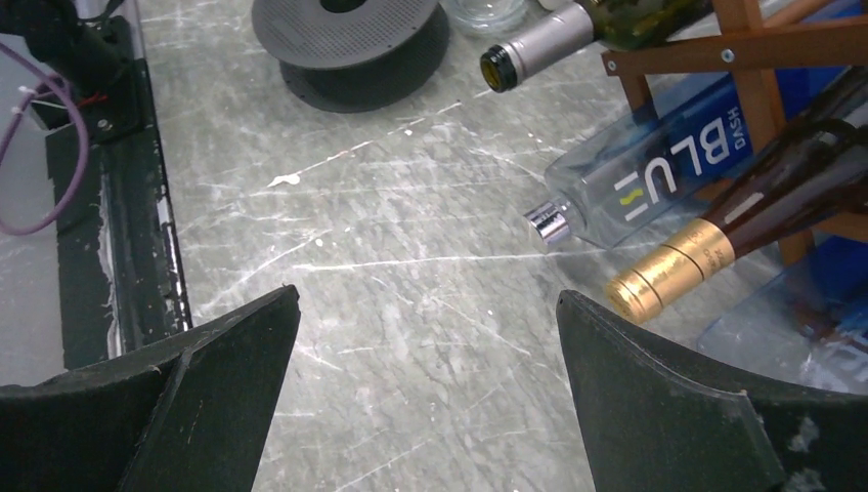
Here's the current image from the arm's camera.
- What lateral offset do the fingertips have to make up to be aligned with the grey perforated disc at (314, 38)?
- Left: 0.119 meters.
- In the left-right direction, how far is the wine bottle at (803, 183) from the fingers?
- Right: 0.189 meters.
- Sideways, where's the rack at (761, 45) compared to the fingertips?
- Right: 0.176 meters.
- Tell me how much farther the gripper must advance to line up with the rack.
- Approx. 0.151 meters.
- Moving forward 0.1 meters along where it's aimed, does the hand stay short of the wine bottle at (803, 183)?
- No.
- So how far away from us is the grey perforated disc at (314, 38) in this picture?
- Approx. 0.429 meters.
